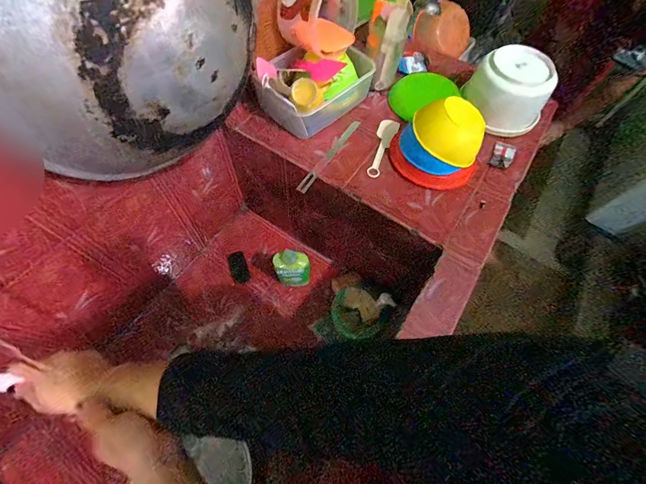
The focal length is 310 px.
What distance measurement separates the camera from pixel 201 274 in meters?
0.954

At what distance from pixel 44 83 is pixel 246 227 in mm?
698

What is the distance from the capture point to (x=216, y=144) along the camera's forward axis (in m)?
0.816

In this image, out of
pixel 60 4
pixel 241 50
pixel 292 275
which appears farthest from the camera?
pixel 292 275

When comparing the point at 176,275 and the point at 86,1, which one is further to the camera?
the point at 176,275

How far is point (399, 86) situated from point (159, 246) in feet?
2.596

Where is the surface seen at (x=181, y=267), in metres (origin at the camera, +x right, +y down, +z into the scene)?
(-0.419, 0.074, 0.908)

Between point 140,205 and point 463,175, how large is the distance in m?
0.759

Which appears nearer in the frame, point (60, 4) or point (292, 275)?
point (60, 4)

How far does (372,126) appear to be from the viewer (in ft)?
2.575

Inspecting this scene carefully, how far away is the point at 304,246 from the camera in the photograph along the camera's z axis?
1.025m

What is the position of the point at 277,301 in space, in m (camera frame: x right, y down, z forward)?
(-0.143, 0.189, 0.977)

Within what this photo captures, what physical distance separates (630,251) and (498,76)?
1.904ft

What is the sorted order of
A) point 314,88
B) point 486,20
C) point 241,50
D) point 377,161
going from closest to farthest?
point 241,50
point 314,88
point 377,161
point 486,20

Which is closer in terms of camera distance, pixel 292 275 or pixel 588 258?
pixel 588 258

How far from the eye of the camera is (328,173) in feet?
2.315

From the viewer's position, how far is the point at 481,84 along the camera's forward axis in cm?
81.3

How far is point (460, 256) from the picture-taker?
0.627 m

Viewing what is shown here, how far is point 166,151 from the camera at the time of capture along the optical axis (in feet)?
1.685

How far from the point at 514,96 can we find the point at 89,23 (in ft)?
2.709

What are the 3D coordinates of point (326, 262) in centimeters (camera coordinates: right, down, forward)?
(1.2, 6.6, 100.2)

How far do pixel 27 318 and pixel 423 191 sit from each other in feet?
2.816

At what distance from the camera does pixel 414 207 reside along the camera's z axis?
2.243ft
